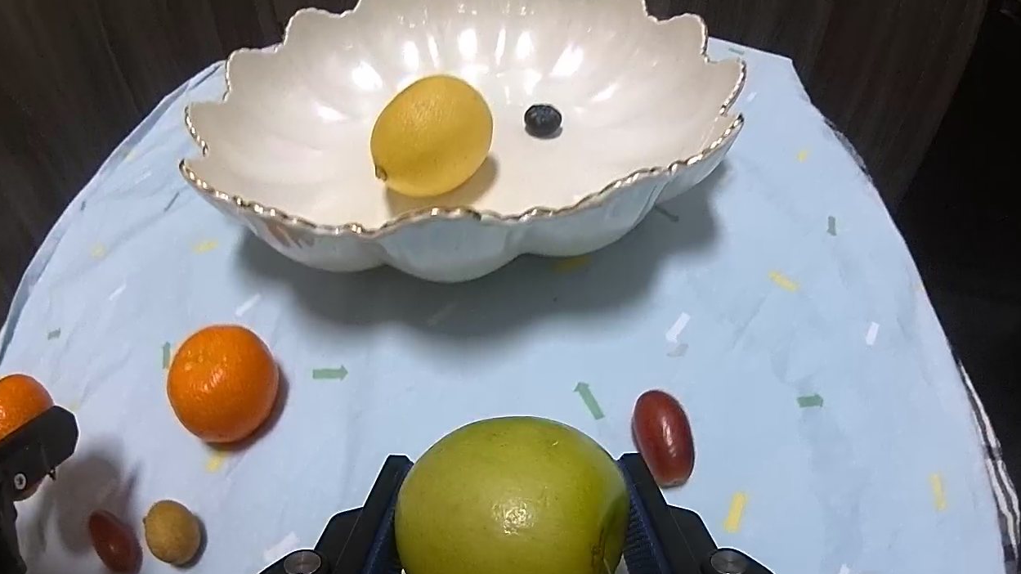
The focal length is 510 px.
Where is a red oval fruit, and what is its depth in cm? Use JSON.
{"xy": [662, 434], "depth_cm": 15.7}
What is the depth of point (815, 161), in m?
0.253
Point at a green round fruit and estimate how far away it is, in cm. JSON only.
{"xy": [511, 530], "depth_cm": 7.9}
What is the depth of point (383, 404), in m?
0.181
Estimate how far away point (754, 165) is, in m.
0.254
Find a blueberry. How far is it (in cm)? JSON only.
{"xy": [544, 119], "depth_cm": 25.7}
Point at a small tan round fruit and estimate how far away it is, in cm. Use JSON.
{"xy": [173, 530], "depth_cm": 13.3}
